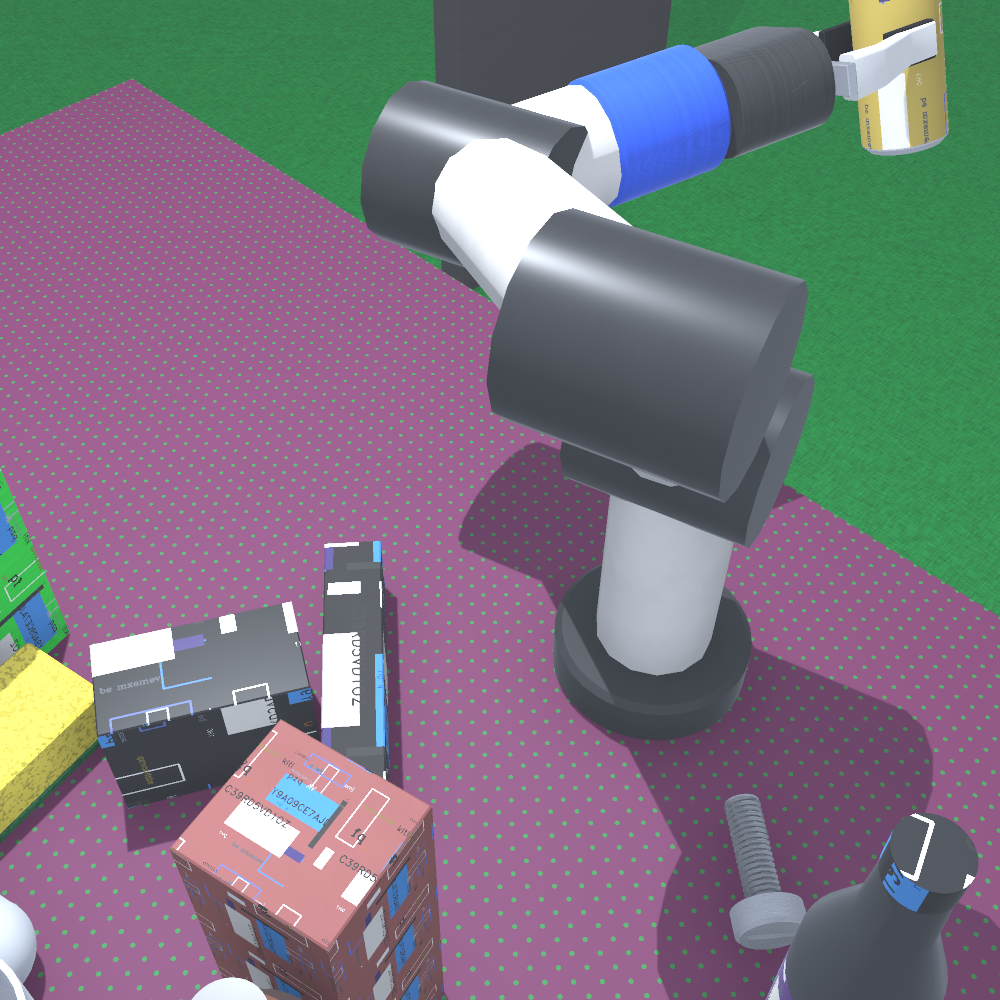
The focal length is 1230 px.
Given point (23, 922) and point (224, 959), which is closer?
point (224, 959)

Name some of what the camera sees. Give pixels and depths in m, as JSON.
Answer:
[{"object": "box", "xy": [197, 700], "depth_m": 0.645}]

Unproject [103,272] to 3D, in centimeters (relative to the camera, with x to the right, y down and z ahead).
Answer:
(-32.8, -18.8, 101.4)

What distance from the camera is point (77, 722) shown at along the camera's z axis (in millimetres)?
684

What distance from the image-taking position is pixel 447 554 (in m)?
0.814

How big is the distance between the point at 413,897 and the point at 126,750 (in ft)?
0.704

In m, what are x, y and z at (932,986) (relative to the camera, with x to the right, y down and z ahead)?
(0.166, 0.186, 0.470)

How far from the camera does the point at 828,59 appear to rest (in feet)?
2.261

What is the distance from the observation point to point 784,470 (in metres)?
0.622

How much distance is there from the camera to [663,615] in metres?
0.667

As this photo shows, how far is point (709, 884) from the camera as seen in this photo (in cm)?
66.0

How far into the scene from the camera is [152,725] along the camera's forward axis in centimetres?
63.7

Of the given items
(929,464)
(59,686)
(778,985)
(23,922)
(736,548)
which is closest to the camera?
(778,985)

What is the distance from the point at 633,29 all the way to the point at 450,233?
6.353 feet

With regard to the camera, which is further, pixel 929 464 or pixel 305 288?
pixel 929 464

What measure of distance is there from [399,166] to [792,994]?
438mm

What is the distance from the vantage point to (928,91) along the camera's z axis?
2.452ft

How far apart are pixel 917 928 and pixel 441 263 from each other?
2.092m
